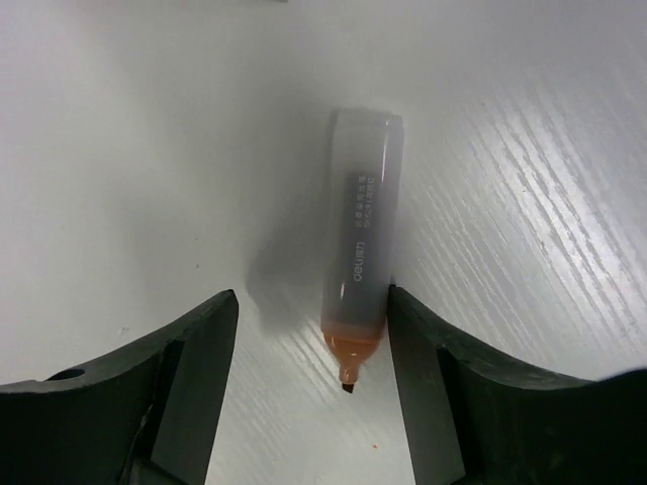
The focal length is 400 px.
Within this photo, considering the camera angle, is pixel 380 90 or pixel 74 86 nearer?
pixel 380 90

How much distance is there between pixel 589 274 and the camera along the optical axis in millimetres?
133

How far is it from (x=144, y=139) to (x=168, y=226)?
0.04 metres

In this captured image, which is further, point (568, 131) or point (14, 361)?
point (14, 361)

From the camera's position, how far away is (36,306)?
0.599 feet

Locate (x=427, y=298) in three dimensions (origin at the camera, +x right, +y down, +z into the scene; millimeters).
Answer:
(37, 19, 146)

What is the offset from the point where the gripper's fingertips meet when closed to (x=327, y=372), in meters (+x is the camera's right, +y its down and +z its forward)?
(0.006, 0.032, 0.012)

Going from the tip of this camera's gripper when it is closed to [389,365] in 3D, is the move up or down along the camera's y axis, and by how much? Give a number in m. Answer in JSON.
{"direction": "down", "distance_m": 0.027}

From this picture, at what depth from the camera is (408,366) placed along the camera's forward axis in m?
0.11

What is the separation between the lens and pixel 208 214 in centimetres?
15.5

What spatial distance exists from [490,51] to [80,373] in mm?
138

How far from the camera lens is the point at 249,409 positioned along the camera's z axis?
172mm

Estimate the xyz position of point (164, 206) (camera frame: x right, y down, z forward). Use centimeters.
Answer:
(-6.4, -1.5, 15.8)

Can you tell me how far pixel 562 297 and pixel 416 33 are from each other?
0.331 feet

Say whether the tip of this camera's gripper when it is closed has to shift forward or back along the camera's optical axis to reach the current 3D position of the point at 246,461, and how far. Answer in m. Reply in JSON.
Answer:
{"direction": "forward", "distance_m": 0.030}

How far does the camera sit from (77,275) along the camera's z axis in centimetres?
17.4

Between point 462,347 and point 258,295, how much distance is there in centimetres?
9.1

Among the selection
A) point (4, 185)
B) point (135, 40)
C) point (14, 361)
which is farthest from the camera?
point (14, 361)

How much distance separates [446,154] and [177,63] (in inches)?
3.99

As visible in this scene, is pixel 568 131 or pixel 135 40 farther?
pixel 135 40

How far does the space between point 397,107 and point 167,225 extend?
9.9 centimetres

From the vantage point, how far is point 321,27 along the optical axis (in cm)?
13.2

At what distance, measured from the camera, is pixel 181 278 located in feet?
0.54

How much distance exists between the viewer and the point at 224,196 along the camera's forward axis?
15.2 centimetres

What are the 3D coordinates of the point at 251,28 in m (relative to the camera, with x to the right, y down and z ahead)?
(-0.026, -0.075, 0.136)

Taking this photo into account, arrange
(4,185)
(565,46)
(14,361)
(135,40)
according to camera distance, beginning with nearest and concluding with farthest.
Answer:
(565,46), (135,40), (4,185), (14,361)

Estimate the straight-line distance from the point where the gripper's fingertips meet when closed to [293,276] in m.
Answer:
0.01
